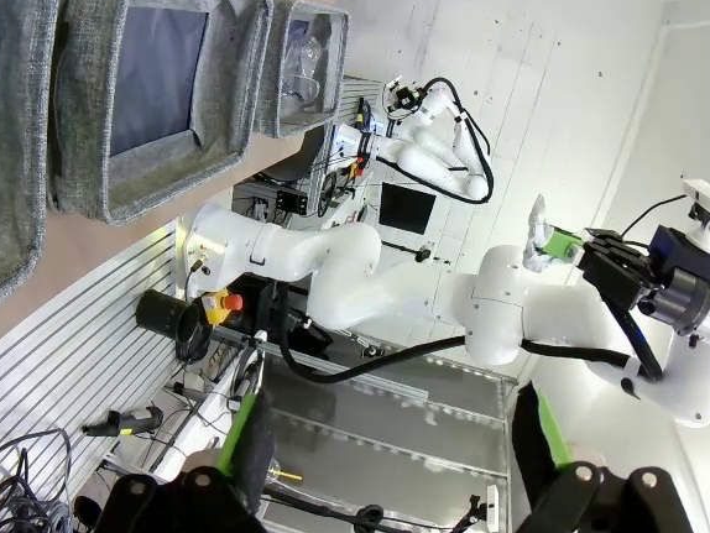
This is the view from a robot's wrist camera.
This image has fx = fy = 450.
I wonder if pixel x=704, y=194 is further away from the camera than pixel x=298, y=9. No.
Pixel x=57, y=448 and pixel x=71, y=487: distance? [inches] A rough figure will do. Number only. 4
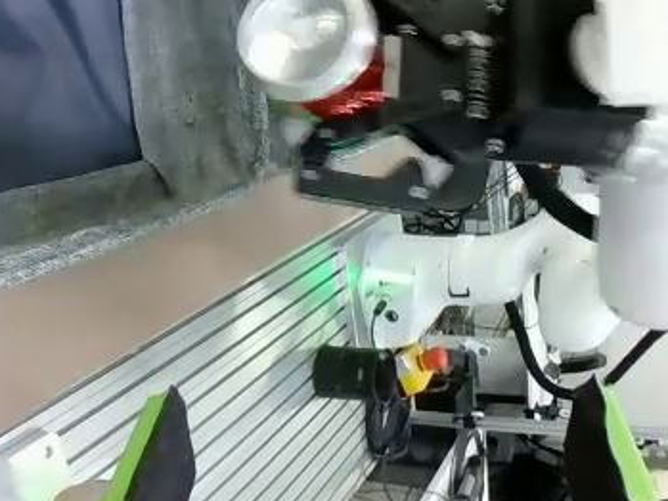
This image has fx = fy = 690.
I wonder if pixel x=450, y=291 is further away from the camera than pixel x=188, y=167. Yes.
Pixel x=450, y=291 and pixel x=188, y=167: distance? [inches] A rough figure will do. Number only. 26
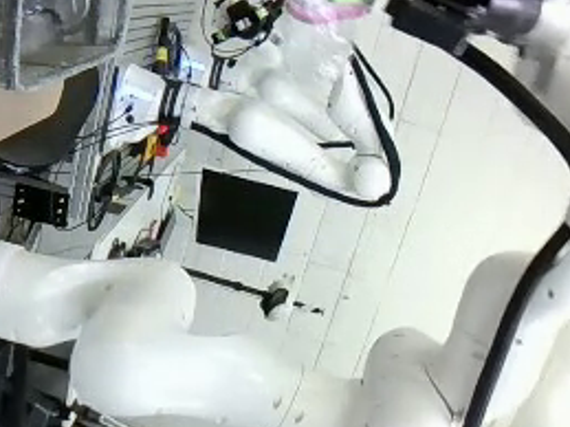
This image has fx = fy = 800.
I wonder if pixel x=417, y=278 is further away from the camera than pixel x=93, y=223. Yes.
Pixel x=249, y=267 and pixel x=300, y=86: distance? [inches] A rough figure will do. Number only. 62
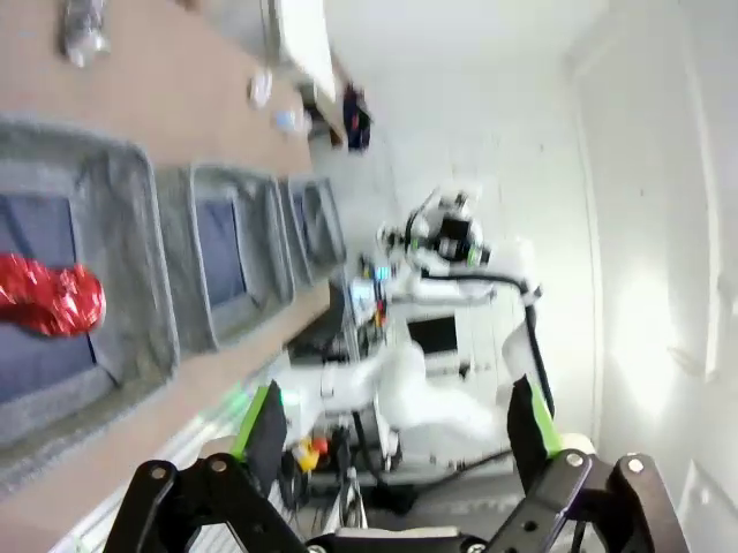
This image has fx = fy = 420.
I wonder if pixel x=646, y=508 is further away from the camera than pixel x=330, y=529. No.
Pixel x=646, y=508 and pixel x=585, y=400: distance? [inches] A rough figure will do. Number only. 168
